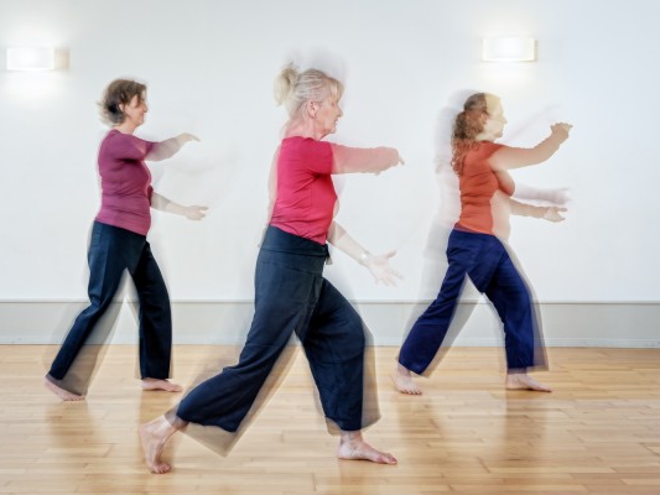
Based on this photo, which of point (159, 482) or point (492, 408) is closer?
point (159, 482)

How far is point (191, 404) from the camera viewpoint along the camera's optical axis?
2.91 m

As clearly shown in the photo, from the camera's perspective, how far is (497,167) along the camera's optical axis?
422 centimetres

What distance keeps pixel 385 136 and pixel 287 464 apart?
2816 millimetres

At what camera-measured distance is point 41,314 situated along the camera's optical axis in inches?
222

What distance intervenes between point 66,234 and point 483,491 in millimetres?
3495

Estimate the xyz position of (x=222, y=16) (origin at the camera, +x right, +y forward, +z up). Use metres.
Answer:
(-0.62, 5.55, 1.32)

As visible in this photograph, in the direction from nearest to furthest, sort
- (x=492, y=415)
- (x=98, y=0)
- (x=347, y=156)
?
1. (x=347, y=156)
2. (x=492, y=415)
3. (x=98, y=0)

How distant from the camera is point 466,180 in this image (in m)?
4.23

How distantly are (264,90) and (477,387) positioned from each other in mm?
2178

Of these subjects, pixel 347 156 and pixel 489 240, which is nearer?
pixel 347 156

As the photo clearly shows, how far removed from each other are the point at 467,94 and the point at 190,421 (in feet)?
10.7

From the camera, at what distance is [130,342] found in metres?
5.62

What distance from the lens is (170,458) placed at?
316cm

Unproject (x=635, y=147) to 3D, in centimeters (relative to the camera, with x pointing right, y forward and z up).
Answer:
(176, 562, 57)

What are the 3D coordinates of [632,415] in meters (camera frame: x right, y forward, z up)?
(1.19, 3.86, -0.66)

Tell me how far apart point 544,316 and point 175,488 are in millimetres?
3299

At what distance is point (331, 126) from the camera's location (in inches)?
118

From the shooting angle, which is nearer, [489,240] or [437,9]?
[489,240]

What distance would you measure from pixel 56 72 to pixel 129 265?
201 centimetres

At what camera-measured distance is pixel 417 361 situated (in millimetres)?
4330

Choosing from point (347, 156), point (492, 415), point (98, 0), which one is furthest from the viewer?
point (98, 0)

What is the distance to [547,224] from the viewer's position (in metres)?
5.67
